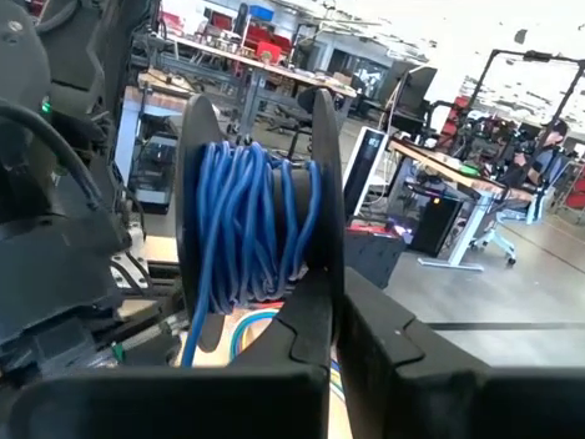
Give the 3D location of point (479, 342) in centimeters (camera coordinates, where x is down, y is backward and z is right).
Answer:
(69.8, -226.5, 106.4)

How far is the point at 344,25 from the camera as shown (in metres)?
4.710

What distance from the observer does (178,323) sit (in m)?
0.225

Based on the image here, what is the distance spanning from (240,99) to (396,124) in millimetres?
1891

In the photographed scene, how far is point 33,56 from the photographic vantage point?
0.167m

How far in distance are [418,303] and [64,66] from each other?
8.131 feet

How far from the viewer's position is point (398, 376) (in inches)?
2.20

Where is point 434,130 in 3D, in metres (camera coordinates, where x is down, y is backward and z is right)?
(-0.805, -3.585, 1.282)

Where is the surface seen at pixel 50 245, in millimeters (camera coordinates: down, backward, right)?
(11, -177, -108)

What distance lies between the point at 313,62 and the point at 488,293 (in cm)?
331.5

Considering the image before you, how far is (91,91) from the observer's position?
280 millimetres

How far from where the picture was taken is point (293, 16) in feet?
15.537

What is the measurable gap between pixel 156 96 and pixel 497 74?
10.444 ft

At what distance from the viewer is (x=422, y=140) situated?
3.632 metres

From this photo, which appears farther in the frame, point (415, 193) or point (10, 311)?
point (415, 193)

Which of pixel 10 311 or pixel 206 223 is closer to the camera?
pixel 206 223

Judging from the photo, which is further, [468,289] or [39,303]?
[468,289]

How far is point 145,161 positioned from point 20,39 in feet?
7.843

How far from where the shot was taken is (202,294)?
0.110 meters

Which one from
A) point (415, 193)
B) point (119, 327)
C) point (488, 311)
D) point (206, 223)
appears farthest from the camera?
point (415, 193)

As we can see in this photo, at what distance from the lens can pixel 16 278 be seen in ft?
0.547

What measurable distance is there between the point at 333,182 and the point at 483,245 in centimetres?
398.4

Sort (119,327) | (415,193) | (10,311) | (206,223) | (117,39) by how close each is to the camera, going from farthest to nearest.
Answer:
(415,193)
(117,39)
(119,327)
(10,311)
(206,223)
